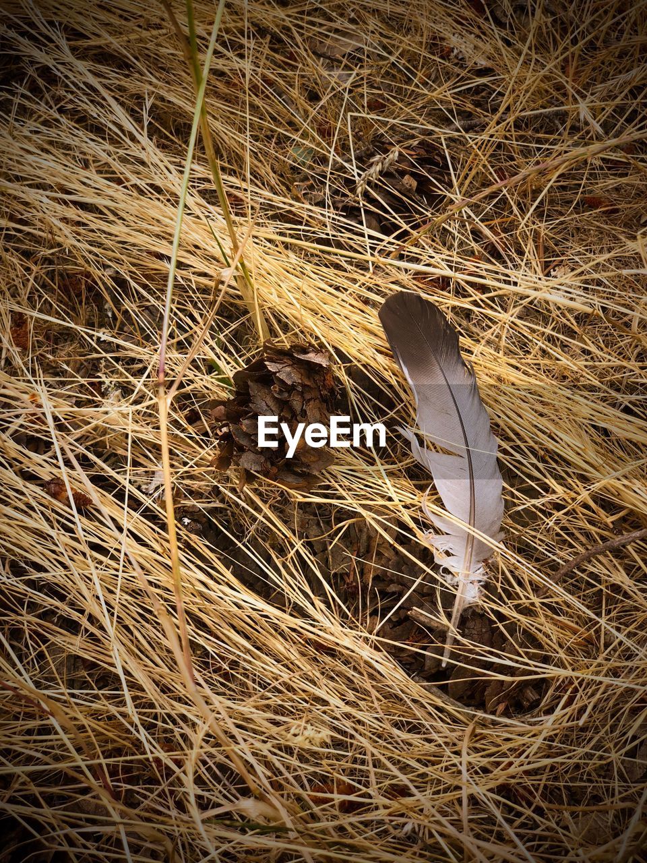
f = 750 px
Tell me how far it is between the pine cone @ x=286, y=400 and the feather shaft @ x=452, y=436.

Straight-line distance, the pine cone @ x=286, y=400 to the feather shaft @ x=452, y=436: 6.4 cm.

Point x=180, y=190 — depth?

The scene depth at point x=180, y=190 is 30.9 cm.

For this image, determine the depth of the feather shaft.

From the viewpoint of this photo, the feather shaft is 28.2 cm away.

What depth does the camera see the pine cone @ x=286, y=400 at?

From the viewpoint of this photo, the pine cone @ x=286, y=400 is 27.5 cm away.

Is point x=298, y=129 further away from the camera than point x=416, y=652? (yes/no)

yes

